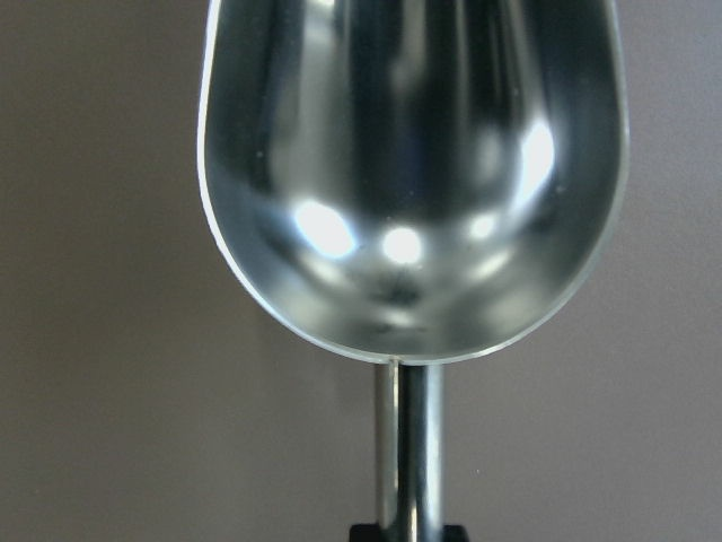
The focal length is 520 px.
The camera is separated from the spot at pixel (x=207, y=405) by 0.223 m.
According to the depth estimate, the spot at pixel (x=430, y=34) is 0.131 m from the camera.
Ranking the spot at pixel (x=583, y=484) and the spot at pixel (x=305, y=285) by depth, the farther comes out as the spot at pixel (x=583, y=484).
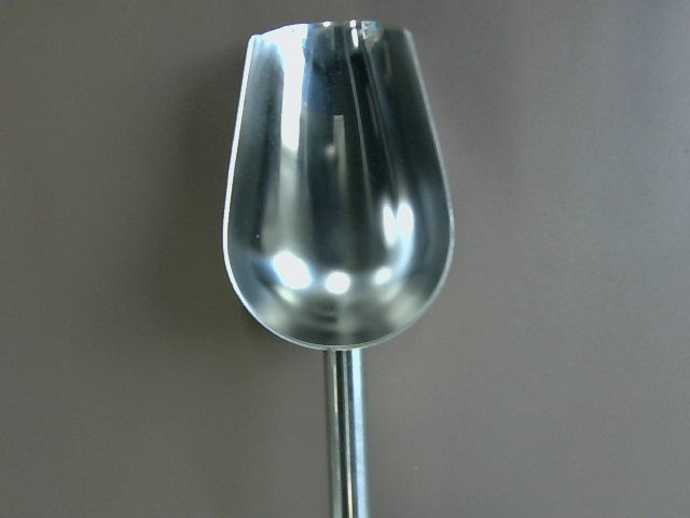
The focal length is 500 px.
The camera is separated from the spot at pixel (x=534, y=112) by 0.237 m.
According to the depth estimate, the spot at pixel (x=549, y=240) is 0.248 m from the camera.
